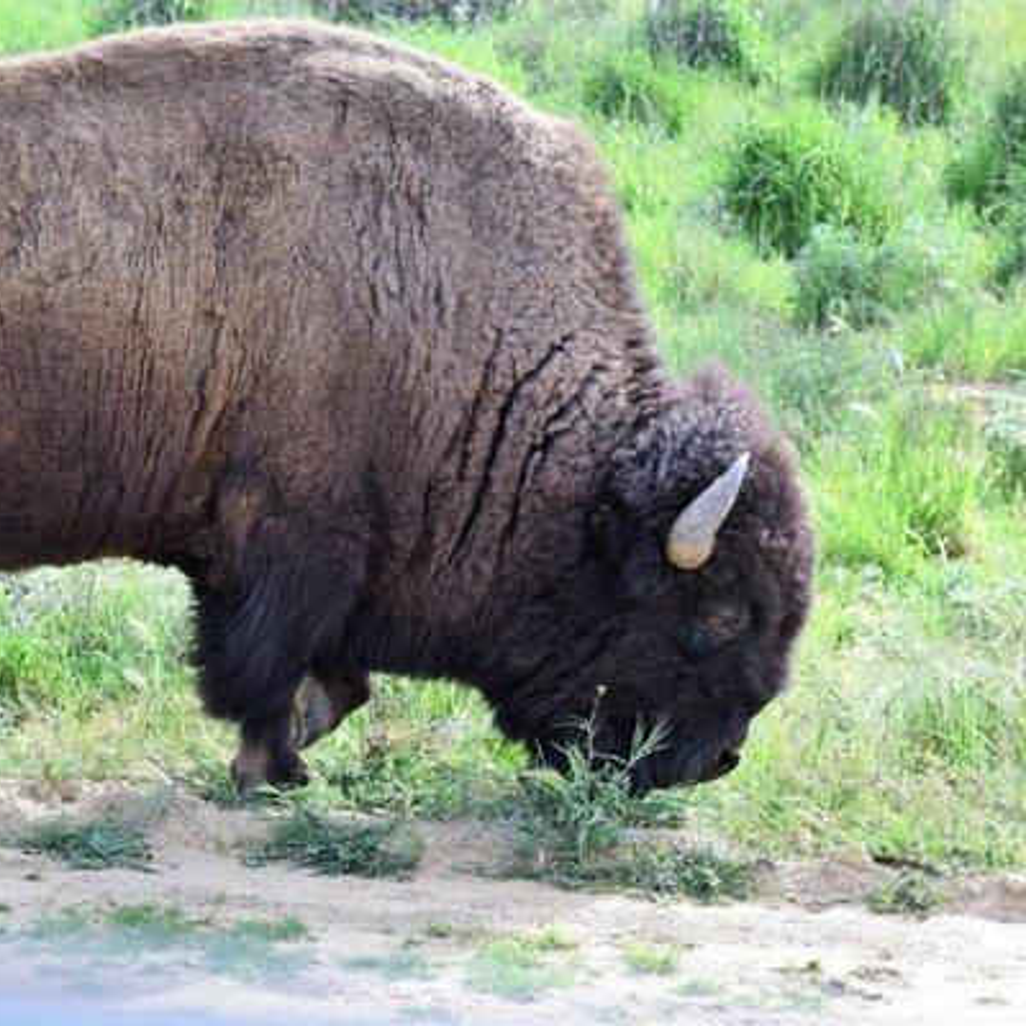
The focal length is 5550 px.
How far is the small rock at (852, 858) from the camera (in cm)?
1335.2
